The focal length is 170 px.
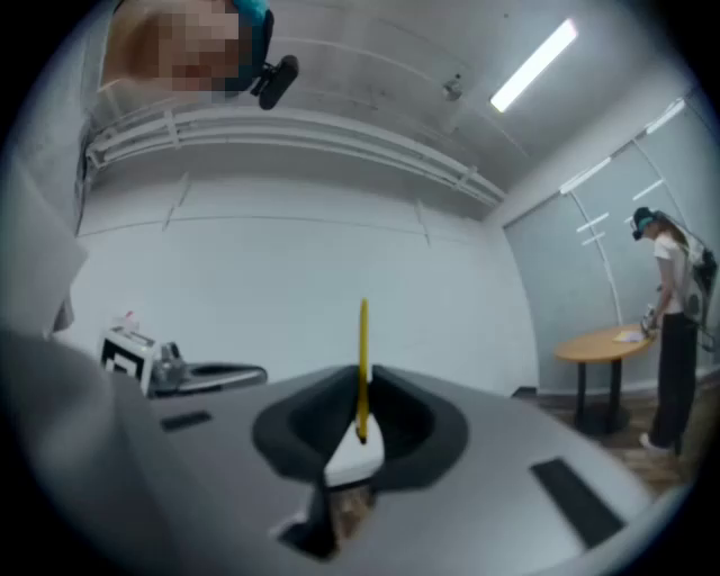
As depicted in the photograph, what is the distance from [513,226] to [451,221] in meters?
0.903

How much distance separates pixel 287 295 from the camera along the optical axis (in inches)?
43.11

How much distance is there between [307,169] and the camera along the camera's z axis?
5.001ft

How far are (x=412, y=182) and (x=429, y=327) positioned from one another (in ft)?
6.063

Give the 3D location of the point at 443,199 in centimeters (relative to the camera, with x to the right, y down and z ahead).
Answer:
(113.4, -119.7, 213.8)

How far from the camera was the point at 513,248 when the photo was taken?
5.938ft

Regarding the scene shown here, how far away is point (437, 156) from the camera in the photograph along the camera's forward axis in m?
1.366

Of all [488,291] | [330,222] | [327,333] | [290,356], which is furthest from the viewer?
[488,291]

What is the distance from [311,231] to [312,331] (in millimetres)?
783

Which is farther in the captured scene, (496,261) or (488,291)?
(496,261)

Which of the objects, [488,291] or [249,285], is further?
[488,291]

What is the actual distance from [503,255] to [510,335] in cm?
108.2

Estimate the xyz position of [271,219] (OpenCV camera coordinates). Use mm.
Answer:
(-748, -514, 1218)

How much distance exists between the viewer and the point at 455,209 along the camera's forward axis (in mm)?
2148

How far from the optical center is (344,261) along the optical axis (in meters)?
1.318

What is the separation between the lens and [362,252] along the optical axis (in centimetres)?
139.8

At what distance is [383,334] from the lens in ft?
4.040

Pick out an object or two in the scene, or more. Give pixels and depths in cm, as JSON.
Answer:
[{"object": "thin yellow strip", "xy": [363, 344], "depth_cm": 10.4}]
